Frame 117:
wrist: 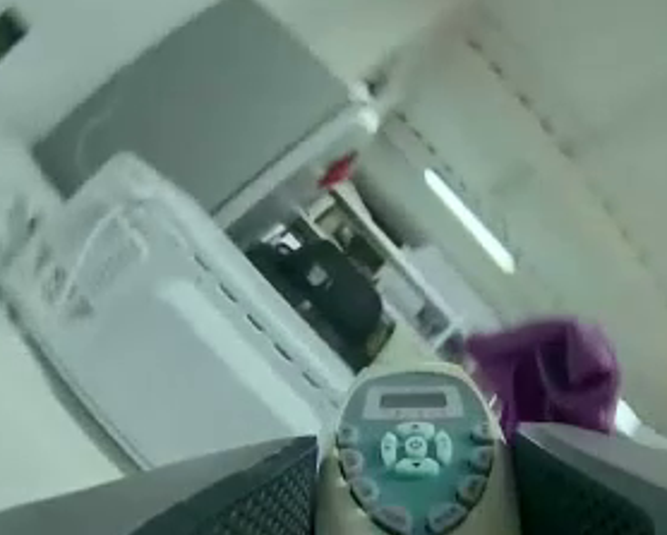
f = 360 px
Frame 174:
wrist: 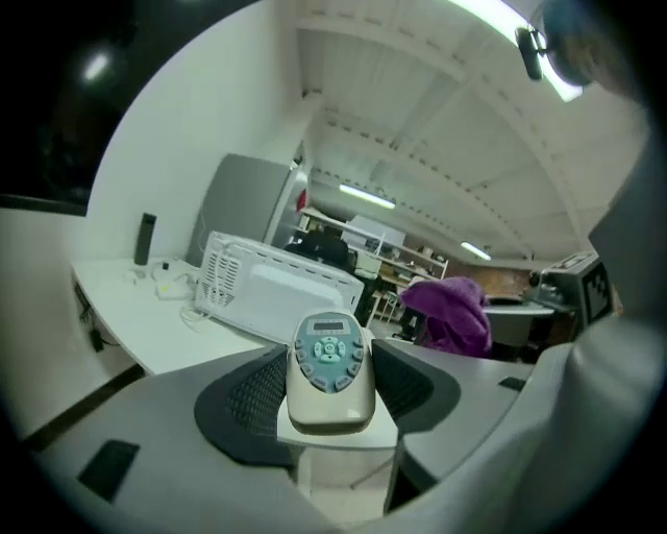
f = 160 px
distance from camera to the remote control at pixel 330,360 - 0.08 metres
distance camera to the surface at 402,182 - 2.78 metres
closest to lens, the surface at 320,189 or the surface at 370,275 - the surface at 370,275
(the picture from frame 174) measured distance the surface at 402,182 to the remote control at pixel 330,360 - 3.49 metres
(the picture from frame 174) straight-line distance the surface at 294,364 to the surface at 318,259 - 1.00 metres
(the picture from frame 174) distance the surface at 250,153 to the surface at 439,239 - 4.81 metres
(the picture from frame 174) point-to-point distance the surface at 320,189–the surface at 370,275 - 3.05 metres
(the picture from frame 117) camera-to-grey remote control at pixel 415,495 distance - 0.08 metres
